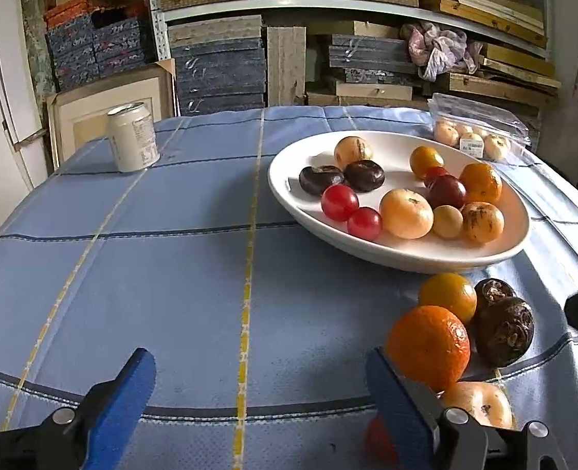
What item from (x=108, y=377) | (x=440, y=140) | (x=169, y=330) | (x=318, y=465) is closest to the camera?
(x=318, y=465)

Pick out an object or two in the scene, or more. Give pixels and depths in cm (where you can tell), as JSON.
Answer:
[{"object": "shallow white oval plate", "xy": [286, 184]}, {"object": "large orange mandarin", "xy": [428, 346], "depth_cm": 13.5}, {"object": "pale peach-coloured fruit", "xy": [479, 403], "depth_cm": 11.5}, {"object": "blue checked tablecloth", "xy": [168, 287], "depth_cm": 21.9}, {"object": "smaller yellow-orange round fruit", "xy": [448, 295], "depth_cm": 16.7}]

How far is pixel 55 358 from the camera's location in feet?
0.531

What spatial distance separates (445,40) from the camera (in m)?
1.076

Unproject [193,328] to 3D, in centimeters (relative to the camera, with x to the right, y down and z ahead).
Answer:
(-6.1, 5.9, 18.9)

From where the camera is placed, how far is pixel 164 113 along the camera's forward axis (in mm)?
1183

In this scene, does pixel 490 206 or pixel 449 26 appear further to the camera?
pixel 449 26

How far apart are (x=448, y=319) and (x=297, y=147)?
0.254 meters

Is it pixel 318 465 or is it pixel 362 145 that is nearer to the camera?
pixel 318 465

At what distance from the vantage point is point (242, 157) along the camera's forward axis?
412 mm

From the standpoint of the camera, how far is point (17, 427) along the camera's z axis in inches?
4.48

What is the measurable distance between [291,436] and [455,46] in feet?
4.987

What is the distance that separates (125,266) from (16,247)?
0.166 metres

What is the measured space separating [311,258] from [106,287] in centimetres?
16.4

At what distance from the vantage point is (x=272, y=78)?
4.137ft

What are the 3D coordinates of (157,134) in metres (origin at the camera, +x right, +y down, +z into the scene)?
(-0.237, -0.189, 0.525)

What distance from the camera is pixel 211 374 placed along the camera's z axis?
163 millimetres

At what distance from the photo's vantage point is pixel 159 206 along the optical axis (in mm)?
314
